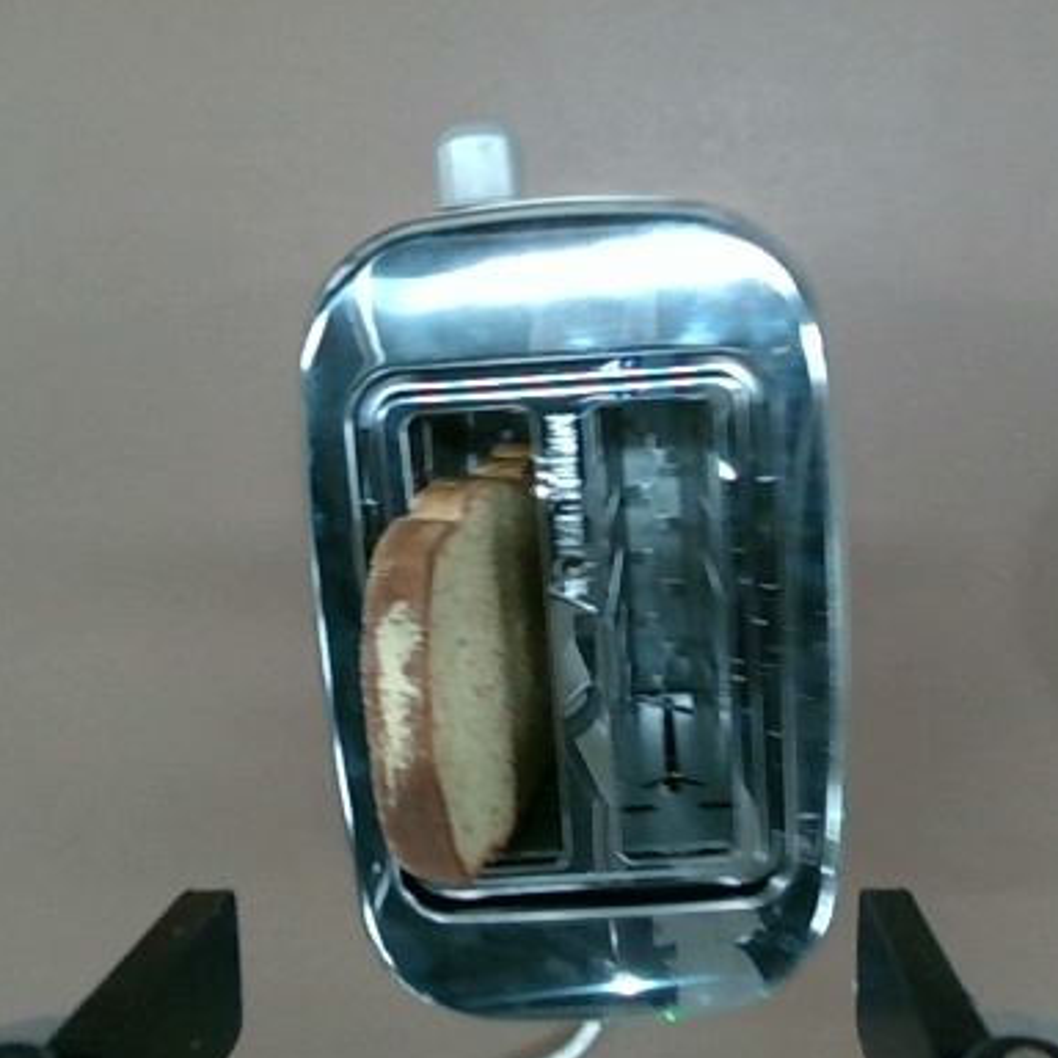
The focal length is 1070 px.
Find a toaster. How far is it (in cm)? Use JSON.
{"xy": [637, 340], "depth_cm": 29.3}
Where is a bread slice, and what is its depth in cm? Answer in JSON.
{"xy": [458, 712], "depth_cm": 28.2}
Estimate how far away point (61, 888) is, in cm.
52.4
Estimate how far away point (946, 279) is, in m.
0.47
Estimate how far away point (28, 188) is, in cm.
46.7
